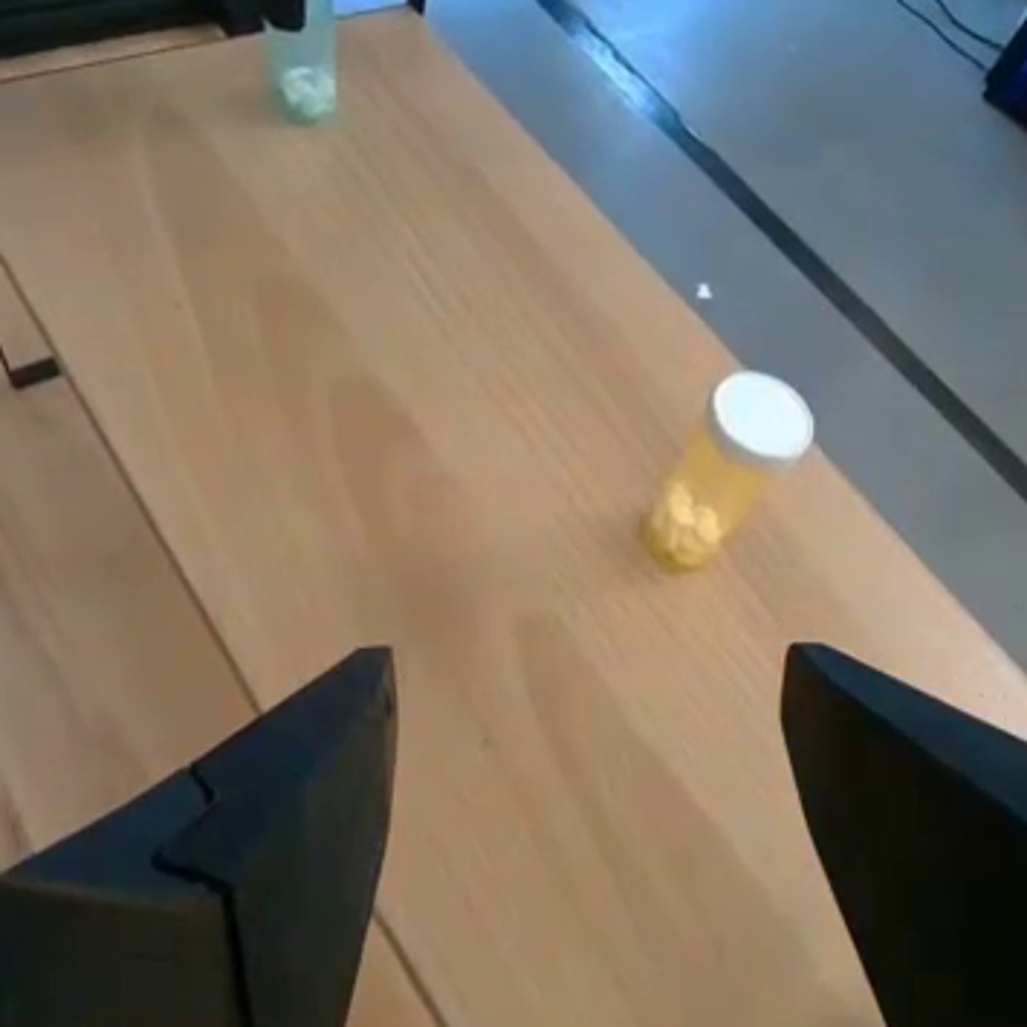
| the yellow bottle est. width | 2.3 cm |
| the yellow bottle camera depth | 23.7 cm |
